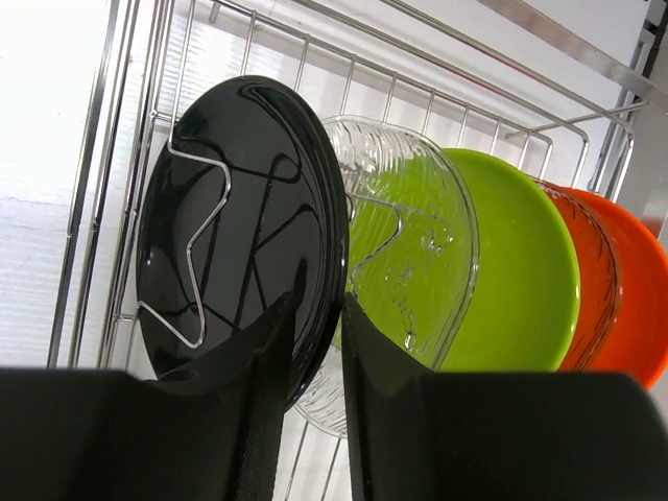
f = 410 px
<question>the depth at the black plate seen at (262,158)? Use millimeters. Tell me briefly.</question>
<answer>Close to 160mm.</answer>
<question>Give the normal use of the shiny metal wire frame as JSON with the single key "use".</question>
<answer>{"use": "holding dishes upright to dry or store them"}</answer>
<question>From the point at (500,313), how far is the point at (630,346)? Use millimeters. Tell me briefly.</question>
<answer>Roughly 92mm.</answer>
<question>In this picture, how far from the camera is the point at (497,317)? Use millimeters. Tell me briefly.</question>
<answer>Estimated at 208mm.</answer>
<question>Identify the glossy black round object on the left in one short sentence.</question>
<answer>It is a black plate.</answer>
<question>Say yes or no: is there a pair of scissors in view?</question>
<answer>No, there isn't.</answer>
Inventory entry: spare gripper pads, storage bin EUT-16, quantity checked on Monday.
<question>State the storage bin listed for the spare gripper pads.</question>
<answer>EUT-16</answer>
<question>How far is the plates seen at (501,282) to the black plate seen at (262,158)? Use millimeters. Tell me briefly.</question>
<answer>Just about 133mm.</answer>
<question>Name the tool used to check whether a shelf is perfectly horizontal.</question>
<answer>A spirit level</answer>
